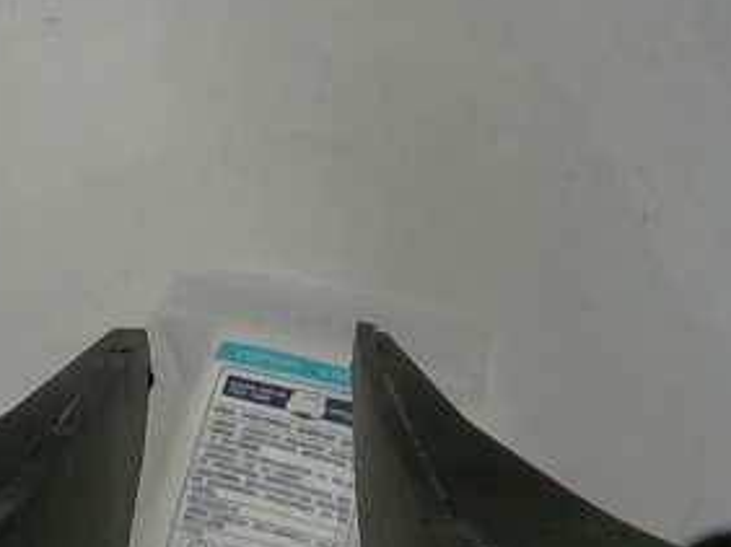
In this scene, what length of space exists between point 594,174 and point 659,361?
0.08 meters

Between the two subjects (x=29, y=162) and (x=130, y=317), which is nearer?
(x=130, y=317)

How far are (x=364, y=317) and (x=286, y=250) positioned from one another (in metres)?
0.04

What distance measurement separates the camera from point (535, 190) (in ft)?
1.31

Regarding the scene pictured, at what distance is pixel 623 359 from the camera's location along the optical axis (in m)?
0.37

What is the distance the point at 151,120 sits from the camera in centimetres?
40.8

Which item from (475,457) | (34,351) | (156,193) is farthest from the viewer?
(156,193)

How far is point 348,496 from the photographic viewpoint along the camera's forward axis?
0.31 m

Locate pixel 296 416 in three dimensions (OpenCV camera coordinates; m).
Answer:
(-0.022, 0.044, 0.318)

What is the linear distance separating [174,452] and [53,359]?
3.25 inches

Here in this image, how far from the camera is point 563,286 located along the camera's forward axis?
0.38 m

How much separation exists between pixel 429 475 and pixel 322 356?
246 millimetres

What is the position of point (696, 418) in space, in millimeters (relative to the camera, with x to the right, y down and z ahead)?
(115, 51, 365)

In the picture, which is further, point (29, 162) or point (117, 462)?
point (29, 162)

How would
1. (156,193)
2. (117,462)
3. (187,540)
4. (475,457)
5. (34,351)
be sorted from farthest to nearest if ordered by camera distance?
(156,193) > (34,351) > (187,540) > (117,462) > (475,457)

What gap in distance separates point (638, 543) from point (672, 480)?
0.29 meters

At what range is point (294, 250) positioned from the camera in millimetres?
387

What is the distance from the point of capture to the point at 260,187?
0.40m

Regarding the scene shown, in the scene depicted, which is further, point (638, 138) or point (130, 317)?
point (638, 138)

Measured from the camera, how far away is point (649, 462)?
358 mm

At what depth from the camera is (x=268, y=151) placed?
0.40 m

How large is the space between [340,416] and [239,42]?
0.18 meters

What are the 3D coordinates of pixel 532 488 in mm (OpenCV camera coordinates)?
(15, 19, 92)
